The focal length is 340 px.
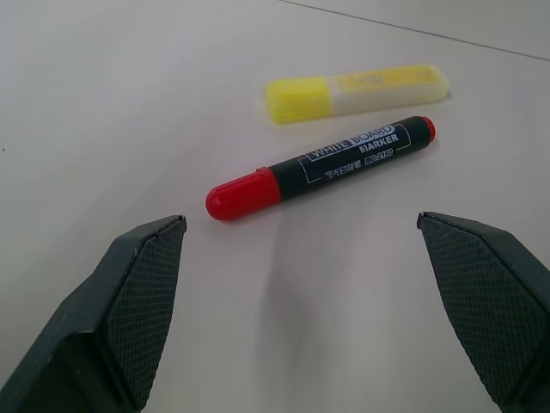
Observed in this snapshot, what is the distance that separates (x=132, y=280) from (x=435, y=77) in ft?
0.707

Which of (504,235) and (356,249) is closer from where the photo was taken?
(504,235)

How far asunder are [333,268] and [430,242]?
0.184 feet

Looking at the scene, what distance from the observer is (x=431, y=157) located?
7.33 inches

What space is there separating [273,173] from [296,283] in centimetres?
5.2

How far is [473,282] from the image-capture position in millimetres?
75

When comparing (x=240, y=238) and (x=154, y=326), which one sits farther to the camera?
(x=240, y=238)

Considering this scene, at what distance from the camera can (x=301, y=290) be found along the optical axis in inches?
5.59

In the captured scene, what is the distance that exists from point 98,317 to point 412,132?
169mm

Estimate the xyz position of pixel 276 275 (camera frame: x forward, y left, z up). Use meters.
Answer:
(0.146, -0.002, -0.029)

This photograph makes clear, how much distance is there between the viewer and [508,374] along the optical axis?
0.064m

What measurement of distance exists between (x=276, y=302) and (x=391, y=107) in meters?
0.143

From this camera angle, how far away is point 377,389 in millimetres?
118

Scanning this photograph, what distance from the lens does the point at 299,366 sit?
0.125 meters

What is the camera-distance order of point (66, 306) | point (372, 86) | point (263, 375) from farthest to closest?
point (372, 86) → point (263, 375) → point (66, 306)

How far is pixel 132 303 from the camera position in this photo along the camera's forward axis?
2.54 inches

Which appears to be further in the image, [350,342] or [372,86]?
[372,86]

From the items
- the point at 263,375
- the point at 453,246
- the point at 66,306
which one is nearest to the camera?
the point at 66,306

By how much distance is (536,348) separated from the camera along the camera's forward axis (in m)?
0.058

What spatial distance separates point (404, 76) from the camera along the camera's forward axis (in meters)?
0.206

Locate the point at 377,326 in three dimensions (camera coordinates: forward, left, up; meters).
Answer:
(0.131, -0.041, -0.046)

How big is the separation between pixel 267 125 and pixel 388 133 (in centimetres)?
6.8

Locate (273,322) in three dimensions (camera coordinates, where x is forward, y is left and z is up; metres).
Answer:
(0.134, -0.001, -0.046)
